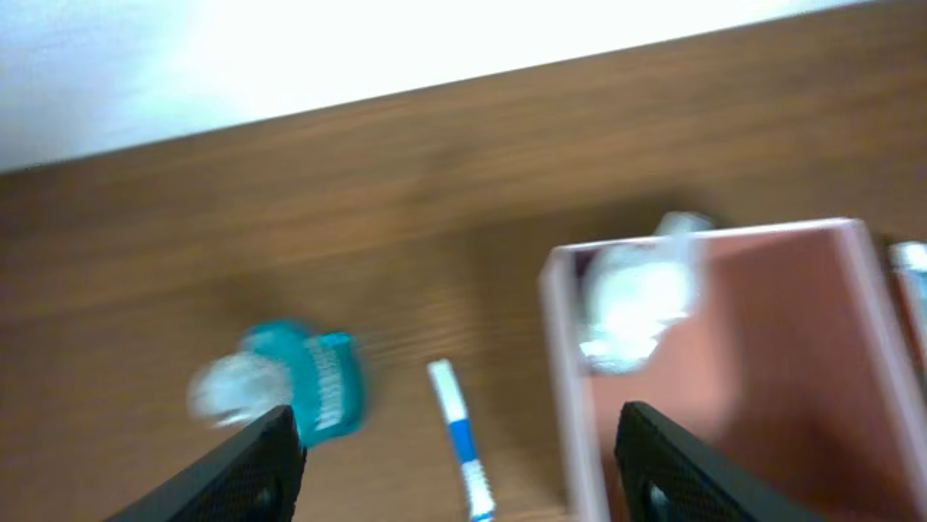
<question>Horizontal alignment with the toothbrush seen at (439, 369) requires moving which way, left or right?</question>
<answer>Left</answer>
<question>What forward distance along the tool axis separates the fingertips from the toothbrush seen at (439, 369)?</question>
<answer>23.6 centimetres</answer>
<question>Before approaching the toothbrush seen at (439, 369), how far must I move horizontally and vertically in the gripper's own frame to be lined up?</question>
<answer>2.0 centimetres to the left, then 17.5 centimetres down</answer>
